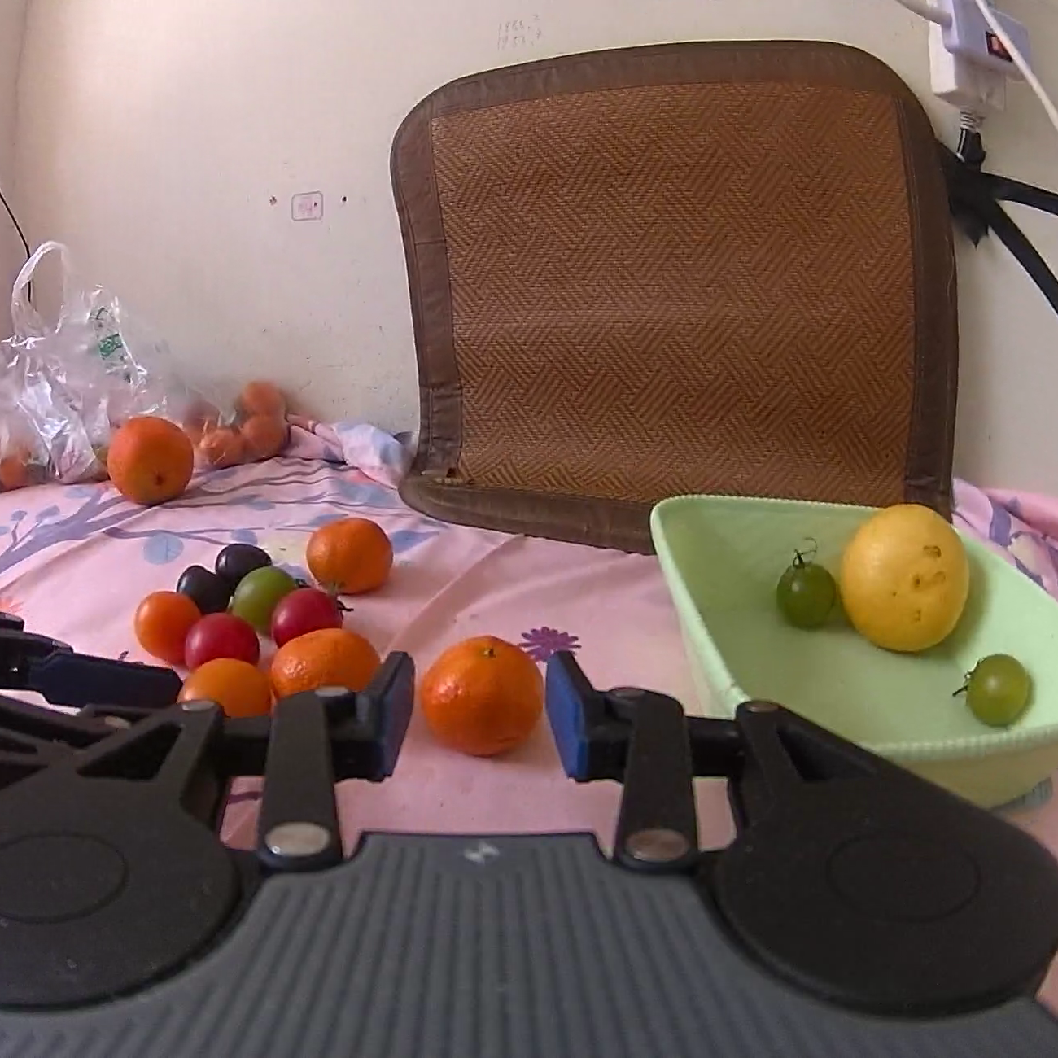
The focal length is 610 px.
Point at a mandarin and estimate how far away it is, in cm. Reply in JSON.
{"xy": [483, 694], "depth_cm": 18.1}
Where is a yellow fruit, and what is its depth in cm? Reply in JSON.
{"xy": [905, 576], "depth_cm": 20.6}
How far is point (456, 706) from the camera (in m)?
0.181
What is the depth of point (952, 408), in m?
0.301
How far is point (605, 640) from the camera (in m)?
0.252
